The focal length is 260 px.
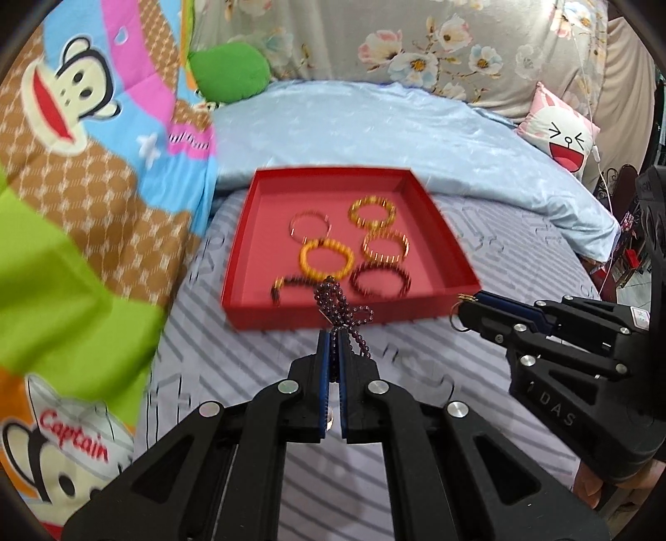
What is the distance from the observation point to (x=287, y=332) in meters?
0.237

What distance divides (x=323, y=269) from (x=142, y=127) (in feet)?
1.177

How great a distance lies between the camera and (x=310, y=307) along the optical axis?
8.08 inches

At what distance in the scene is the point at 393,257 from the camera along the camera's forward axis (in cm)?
29.5

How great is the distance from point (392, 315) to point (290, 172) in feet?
0.841

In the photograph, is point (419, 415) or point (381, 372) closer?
point (419, 415)

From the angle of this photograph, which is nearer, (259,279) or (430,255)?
(259,279)

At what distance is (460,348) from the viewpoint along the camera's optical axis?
0.227 metres

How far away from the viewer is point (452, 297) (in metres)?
0.219

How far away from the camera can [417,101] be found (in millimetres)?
794

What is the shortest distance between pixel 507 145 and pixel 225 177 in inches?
33.33

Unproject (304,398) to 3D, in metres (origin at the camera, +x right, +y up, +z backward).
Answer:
(-0.009, -0.042, -0.076)

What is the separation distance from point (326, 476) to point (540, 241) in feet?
1.581

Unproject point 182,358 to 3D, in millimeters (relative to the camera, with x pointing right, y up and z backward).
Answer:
(-146, -85, -207)

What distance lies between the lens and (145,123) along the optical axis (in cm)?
27.4

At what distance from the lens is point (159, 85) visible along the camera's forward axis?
0.315m

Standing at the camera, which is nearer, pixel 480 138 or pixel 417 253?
pixel 417 253

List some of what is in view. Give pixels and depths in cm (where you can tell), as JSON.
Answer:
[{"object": "dark purple bead string", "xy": [339, 306]}, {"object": "red tray", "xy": [287, 318], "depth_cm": 21.7}, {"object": "thin pink bracelet", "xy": [309, 224]}]
